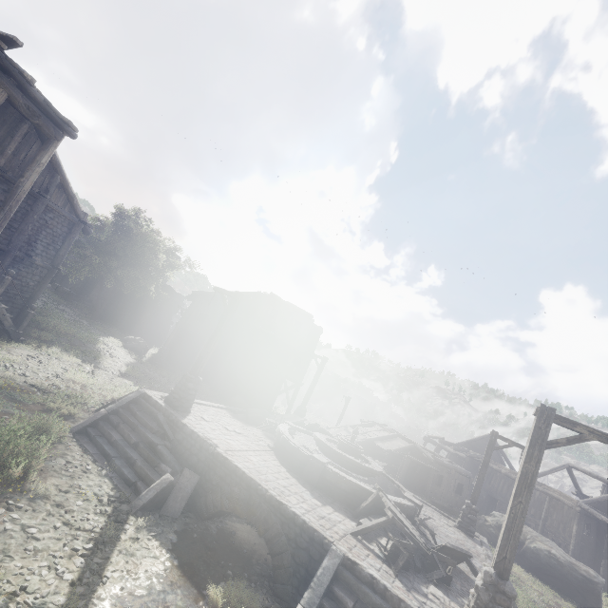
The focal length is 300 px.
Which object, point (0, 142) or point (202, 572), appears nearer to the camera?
point (202, 572)

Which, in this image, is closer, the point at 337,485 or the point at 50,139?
the point at 337,485

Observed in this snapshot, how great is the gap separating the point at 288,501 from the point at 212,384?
19.3 metres

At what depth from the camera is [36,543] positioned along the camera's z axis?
5.23 metres

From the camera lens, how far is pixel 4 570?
15.0 feet

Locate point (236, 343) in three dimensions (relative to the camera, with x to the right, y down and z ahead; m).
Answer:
(-5.95, 3.45, 26.62)

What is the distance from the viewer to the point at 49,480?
6.82 m

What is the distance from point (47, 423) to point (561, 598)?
26679 mm

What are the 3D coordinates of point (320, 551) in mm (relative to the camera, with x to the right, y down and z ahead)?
(365, 5428, 6668)

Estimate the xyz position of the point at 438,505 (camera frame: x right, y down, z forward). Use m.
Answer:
(11.33, 17.02, 25.62)

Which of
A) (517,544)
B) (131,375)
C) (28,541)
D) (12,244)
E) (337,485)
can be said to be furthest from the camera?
(131,375)

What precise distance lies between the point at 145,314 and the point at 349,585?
110ft

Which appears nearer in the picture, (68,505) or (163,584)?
(163,584)

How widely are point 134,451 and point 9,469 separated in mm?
3052

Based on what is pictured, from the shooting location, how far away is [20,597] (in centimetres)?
434

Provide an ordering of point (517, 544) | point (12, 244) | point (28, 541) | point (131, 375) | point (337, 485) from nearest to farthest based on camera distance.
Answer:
point (28, 541) → point (517, 544) → point (337, 485) → point (12, 244) → point (131, 375)

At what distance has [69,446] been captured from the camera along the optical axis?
8.39 meters

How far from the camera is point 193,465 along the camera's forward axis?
346 inches

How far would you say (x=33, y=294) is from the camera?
16375 millimetres

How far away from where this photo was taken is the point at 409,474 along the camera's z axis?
26.5 m

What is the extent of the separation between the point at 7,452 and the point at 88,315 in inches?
1110

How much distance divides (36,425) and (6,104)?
506 inches

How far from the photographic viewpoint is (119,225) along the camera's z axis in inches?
1070
